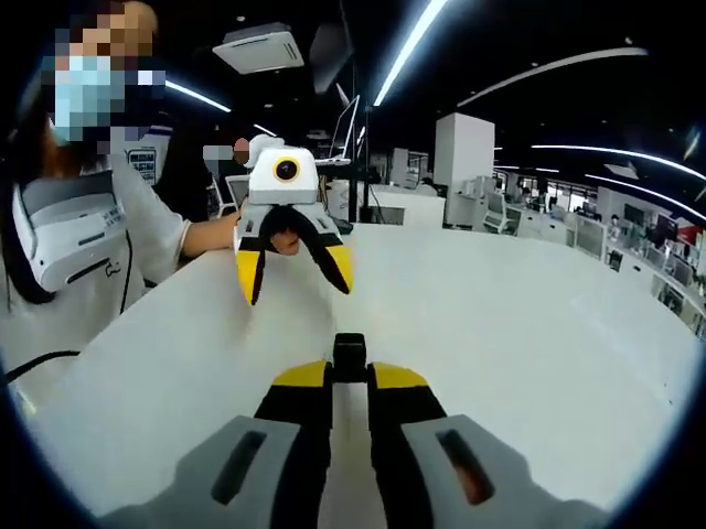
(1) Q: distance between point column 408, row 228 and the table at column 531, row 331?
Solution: 0.478 m
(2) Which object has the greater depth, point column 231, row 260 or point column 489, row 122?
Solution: point column 489, row 122
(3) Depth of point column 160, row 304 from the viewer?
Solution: 0.202 m
